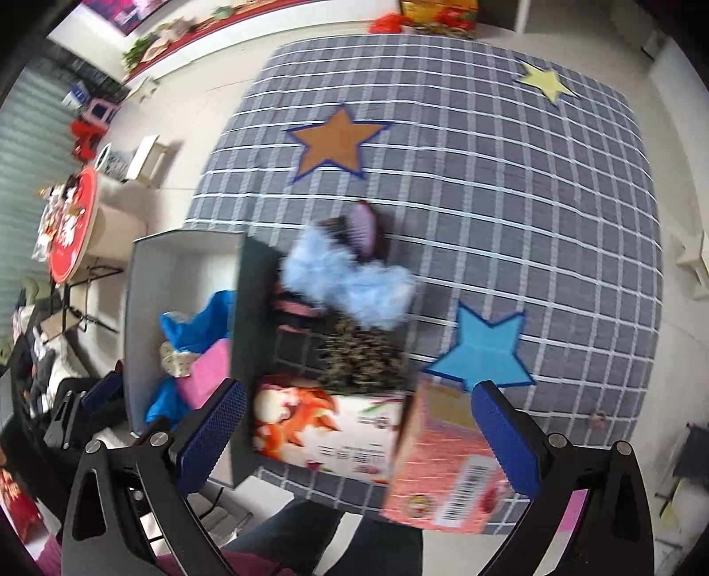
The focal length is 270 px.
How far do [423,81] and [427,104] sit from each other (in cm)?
5.2

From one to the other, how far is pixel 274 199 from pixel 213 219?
10.7cm

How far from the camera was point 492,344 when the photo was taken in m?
0.276

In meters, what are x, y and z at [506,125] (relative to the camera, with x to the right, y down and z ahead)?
(0.200, -0.237, 0.269)

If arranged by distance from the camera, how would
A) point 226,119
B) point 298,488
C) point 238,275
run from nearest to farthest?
1. point 238,275
2. point 298,488
3. point 226,119

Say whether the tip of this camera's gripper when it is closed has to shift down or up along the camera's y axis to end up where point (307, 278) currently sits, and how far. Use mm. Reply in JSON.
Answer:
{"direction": "up", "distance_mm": 59}

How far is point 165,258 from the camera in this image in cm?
31.5

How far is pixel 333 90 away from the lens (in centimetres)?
32.4

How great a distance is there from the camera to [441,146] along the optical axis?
0.290 meters

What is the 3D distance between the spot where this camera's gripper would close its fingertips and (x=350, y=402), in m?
0.132

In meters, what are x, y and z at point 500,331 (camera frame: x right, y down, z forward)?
(0.160, 0.033, 0.275)

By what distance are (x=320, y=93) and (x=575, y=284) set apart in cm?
44.3

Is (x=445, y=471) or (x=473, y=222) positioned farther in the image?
(x=473, y=222)

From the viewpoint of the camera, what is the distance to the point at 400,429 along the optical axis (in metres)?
0.238

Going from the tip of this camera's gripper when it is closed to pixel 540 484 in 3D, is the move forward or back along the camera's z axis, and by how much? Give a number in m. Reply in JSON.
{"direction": "back", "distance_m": 0.080}

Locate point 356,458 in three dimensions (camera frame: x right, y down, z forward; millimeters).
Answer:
(0, 156, 241)

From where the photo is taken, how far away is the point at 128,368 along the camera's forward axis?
0.264 metres

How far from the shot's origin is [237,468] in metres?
0.244

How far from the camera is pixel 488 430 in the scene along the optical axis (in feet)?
0.289

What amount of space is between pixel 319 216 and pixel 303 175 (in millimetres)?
67

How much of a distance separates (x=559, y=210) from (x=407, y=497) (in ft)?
1.124

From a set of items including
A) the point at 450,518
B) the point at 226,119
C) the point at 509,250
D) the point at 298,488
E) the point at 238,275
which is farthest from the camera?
the point at 226,119

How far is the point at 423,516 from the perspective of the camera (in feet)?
0.466

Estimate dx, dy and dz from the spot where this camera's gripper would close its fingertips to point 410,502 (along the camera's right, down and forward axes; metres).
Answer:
(0.035, 0.099, 0.016)

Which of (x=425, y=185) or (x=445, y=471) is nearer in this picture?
(x=445, y=471)

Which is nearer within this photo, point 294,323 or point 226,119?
point 294,323

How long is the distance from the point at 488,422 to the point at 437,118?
35.7 centimetres
